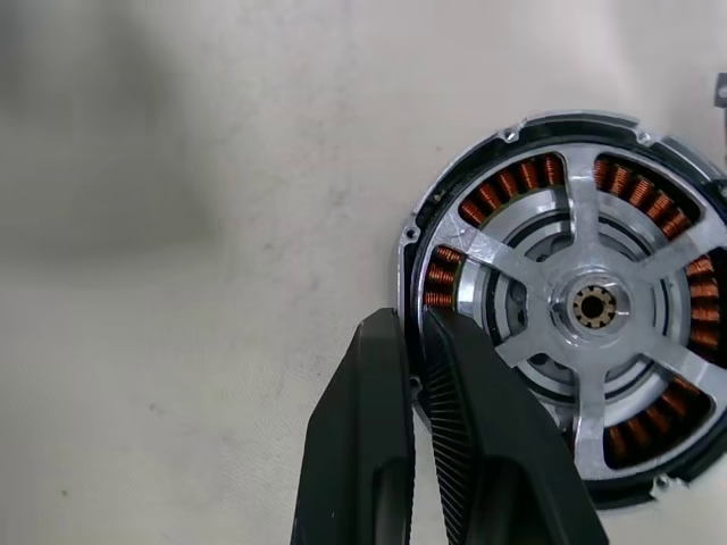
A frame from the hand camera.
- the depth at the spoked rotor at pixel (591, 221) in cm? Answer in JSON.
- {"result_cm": 9.7}
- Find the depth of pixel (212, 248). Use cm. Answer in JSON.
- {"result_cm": 11.9}
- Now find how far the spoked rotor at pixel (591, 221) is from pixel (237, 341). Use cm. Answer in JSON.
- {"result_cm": 8.9}
